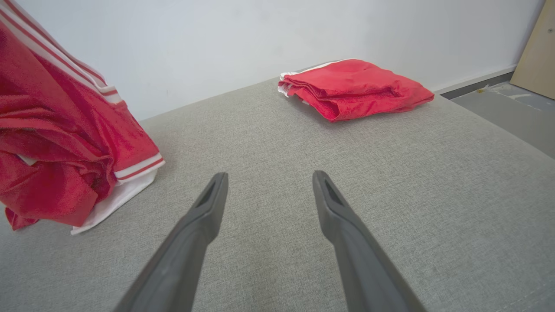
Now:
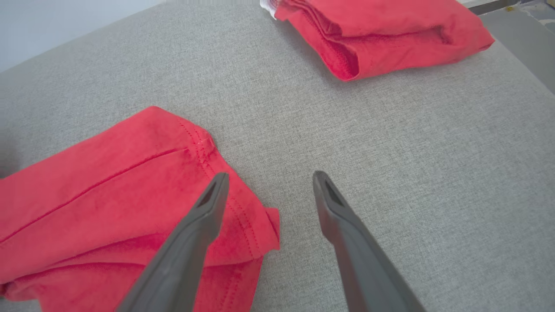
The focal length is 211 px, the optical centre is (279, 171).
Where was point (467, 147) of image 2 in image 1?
[425, 154]
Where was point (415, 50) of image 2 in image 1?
[377, 102]
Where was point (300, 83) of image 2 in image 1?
[305, 128]
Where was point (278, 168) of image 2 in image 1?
[292, 173]
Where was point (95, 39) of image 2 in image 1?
[165, 115]
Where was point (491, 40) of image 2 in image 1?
[432, 94]
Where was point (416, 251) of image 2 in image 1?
[397, 218]
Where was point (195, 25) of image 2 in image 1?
[236, 105]
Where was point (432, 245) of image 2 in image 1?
[409, 213]
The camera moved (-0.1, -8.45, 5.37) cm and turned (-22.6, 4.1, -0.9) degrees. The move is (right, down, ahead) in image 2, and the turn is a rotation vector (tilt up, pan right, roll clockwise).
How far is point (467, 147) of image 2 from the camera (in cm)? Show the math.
In image 1: (425, 154)
Lens distortion: small
Corrected for the turn = (425, 154) rotated by (22.6, -4.1, 0.9) degrees = (419, 68)
Shift in y = 68 - 147 = -79 px
Pixels from centre = 68 - 171 = -103 px
Depth = (focal length * move down - pixels from centre * move ahead) / shift = (211 * (-8.45) - (-103) * 5.37) / (-79) = (-1782.95 - (-553.11)) / (-79) = -1229.84 / (-79) = 15.6 cm
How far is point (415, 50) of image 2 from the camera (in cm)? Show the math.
In image 1: (377, 102)
Lens distortion: small
Corrected for the turn = (377, 102) rotated by (22.6, -4.1, 0.9) degrees = (382, -4)
Shift in y = -4 - 50 = -54 px
Pixels from centre = -4 - 171 = -175 px
Depth = (focal length * move down - pixels from centre * move ahead) / shift = (211 * (-8.45) - (-175) * 5.37) / (-54) = (-1782.95 - (-939.75)) / (-54) = -843.2 / (-54) = 15.6 cm
